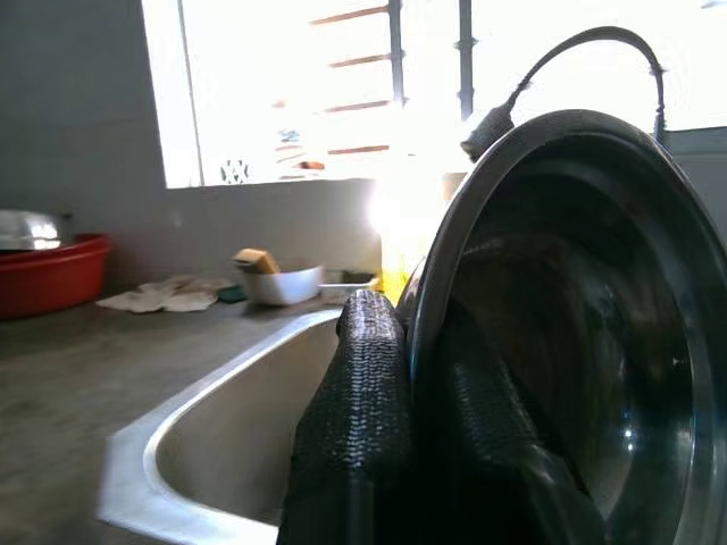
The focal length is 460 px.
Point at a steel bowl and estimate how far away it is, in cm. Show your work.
Position in the image: (26, 229)
Edges: (36, 212), (36, 249)
Size in pixels = 249 − 212 = 37 px
True size ≈ 6.6 cm
Depth = focal length × true size / size in pixels = 460 × 6.6 / 37 = 82.1 cm
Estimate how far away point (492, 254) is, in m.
0.151
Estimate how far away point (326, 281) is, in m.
0.765
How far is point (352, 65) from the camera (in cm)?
93.7
